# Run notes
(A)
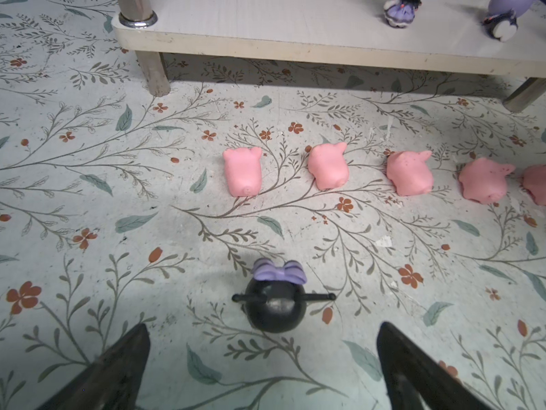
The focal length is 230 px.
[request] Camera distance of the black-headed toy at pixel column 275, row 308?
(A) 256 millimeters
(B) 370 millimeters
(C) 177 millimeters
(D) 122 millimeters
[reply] (D) 122 millimeters
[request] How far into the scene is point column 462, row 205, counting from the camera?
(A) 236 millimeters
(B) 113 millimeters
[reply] (A) 236 millimeters
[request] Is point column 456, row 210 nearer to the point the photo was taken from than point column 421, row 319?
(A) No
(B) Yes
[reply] (A) No
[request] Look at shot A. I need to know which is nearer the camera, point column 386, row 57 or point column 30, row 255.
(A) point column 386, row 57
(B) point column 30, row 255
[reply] (B) point column 30, row 255
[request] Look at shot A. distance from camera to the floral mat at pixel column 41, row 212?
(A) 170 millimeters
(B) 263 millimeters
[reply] (A) 170 millimeters
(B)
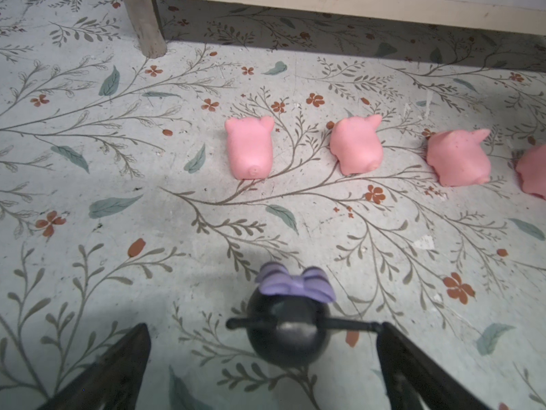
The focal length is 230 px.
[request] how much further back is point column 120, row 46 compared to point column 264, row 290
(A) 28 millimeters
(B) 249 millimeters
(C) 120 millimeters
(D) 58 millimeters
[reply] (C) 120 millimeters
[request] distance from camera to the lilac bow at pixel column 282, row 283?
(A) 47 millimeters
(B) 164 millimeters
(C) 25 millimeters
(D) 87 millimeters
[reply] (D) 87 millimeters
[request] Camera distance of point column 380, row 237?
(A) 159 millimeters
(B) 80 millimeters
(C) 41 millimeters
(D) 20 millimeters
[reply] (A) 159 millimeters
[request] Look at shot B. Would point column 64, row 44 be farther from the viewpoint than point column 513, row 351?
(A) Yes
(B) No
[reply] (A) Yes
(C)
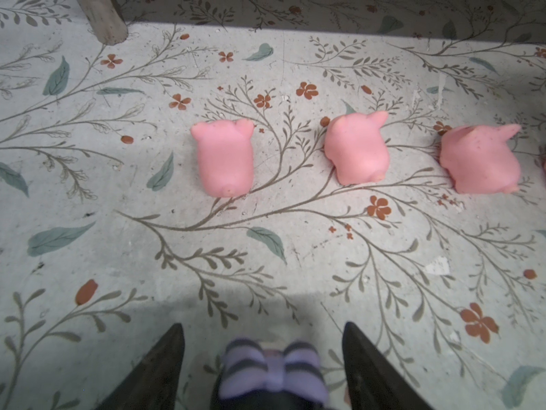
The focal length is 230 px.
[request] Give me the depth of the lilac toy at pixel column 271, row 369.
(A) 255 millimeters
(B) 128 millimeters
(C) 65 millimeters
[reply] (C) 65 millimeters
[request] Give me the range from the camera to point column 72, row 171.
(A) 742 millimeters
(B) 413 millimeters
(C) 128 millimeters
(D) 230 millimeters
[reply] (C) 128 millimeters
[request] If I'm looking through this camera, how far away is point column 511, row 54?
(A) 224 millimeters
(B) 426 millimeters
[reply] (A) 224 millimeters
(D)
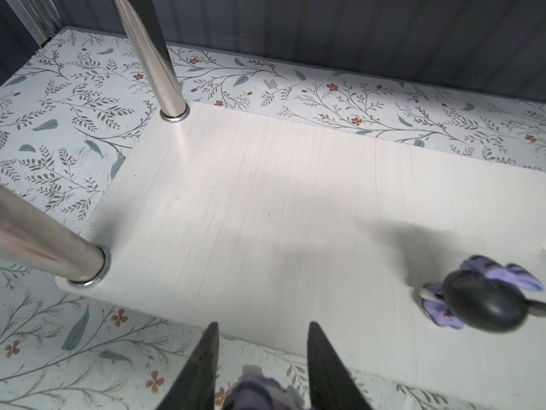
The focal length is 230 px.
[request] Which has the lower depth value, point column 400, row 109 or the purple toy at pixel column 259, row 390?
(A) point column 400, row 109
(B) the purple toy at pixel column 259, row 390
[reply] (B) the purple toy at pixel column 259, row 390
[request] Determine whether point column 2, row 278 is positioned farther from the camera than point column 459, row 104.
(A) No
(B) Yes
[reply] (A) No
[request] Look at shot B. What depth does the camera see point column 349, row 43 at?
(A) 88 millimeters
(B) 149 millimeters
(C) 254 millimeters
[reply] (C) 254 millimeters
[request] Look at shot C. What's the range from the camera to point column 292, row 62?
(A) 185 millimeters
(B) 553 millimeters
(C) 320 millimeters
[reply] (A) 185 millimeters
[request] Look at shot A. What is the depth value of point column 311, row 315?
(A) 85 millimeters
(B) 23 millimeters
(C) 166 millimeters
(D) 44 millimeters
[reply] (C) 166 millimeters
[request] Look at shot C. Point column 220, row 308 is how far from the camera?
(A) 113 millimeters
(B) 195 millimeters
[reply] (A) 113 millimeters
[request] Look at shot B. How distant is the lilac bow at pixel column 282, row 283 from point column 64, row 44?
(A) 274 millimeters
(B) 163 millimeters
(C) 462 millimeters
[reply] (A) 274 millimeters
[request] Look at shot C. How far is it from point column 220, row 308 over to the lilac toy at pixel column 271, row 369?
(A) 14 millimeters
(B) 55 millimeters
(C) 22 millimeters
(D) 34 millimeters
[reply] (B) 55 millimeters
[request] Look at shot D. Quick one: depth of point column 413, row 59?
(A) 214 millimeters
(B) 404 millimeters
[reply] (B) 404 millimeters
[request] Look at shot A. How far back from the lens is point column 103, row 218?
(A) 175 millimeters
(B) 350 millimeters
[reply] (A) 175 millimeters
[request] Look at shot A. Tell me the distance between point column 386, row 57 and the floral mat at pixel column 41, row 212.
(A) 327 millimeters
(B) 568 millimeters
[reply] (A) 327 millimeters
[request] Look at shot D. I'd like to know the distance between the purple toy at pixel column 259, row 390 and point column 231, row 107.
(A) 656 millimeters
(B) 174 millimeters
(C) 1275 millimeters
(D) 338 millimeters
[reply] (D) 338 millimeters
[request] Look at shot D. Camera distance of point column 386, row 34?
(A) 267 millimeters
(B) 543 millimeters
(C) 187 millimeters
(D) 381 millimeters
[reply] (D) 381 millimeters
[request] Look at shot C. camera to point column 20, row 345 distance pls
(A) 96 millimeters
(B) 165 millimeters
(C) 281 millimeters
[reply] (A) 96 millimeters
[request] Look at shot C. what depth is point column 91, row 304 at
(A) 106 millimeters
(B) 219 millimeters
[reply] (A) 106 millimeters
